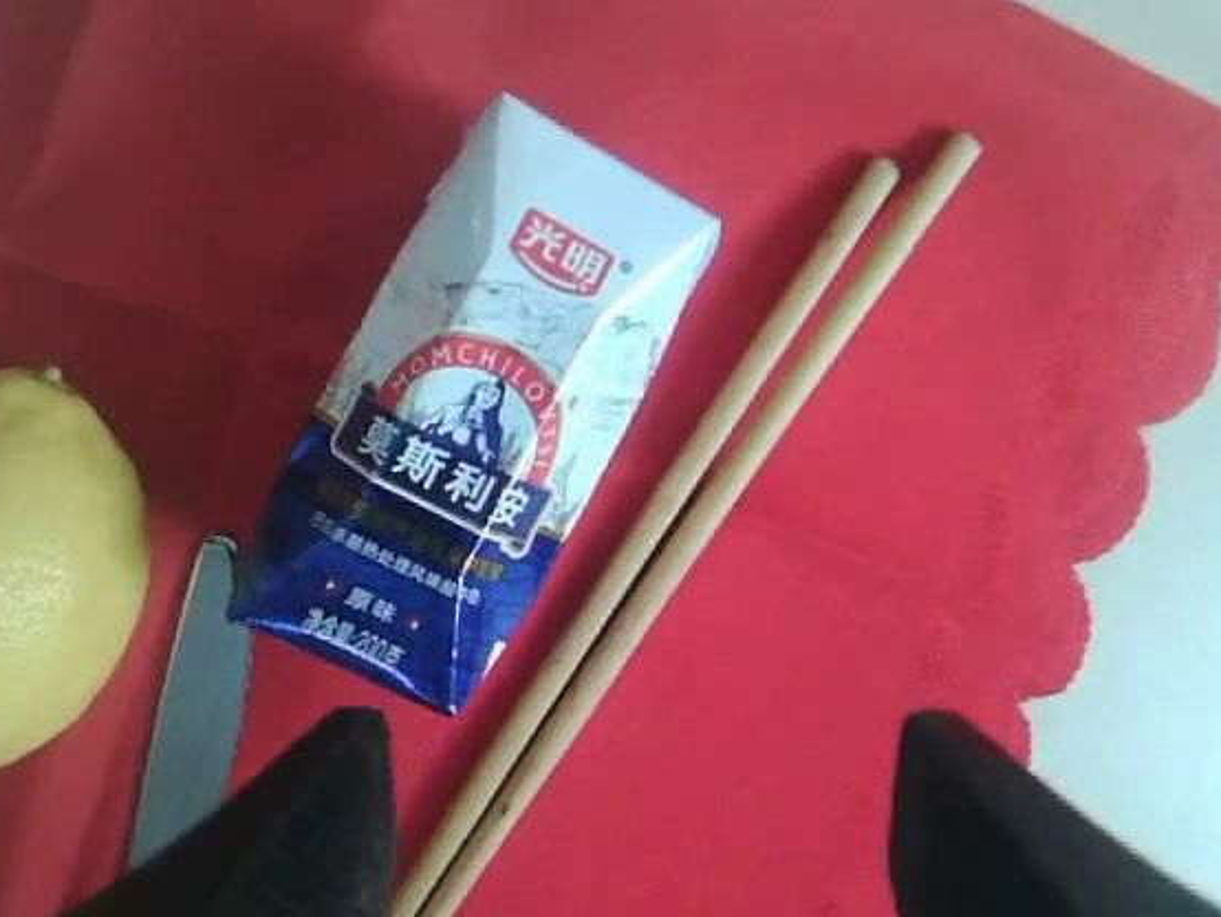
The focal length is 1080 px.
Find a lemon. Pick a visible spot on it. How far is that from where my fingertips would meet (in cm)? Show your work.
Where the fingertips would meet: pixel (653, 793), depth: about 12.0 cm
Lemon: pixel (42, 534), depth: about 18.4 cm
Forward = object depth - fingertip depth = 18.4 - 12.0 = 6.4 cm
Right of the fingertips: about -10.1 cm
Down from the fingertips: about -2.6 cm
Total distance = sqrt(forward^2 + right^2 + down^2) = sqrt(6.4^2 + (-10.1)^2 + (-2.6)^2) = 12.2 cm
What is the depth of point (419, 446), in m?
0.183
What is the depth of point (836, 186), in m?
0.234
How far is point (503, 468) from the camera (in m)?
0.186
